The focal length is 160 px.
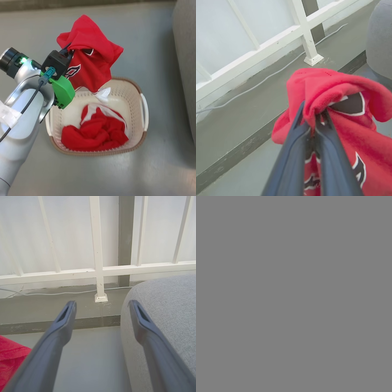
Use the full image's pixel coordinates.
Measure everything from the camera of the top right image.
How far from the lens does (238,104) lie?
2.360ft

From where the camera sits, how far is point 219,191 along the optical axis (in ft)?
1.841

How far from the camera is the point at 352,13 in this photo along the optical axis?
3.101ft

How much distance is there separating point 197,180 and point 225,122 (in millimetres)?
221

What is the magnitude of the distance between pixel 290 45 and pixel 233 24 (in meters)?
0.292

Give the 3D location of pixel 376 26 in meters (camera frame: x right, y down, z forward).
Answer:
(0.238, -0.208, 0.430)

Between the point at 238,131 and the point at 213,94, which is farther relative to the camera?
the point at 213,94

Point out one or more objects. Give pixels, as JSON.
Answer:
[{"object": "pale cable", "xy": [245, 92]}]

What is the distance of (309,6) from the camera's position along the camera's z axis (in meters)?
0.801

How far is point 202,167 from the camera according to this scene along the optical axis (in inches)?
21.91

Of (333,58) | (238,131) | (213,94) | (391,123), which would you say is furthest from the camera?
(213,94)

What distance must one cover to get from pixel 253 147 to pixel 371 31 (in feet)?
1.871

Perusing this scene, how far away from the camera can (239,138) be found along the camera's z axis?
58.8 cm

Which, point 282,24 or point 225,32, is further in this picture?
point 282,24

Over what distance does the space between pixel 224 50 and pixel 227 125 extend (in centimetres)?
35.7

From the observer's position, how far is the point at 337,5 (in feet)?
2.125

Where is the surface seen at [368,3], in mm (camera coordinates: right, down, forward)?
(480, -617, 968)

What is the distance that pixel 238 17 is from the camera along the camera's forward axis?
0.501 metres
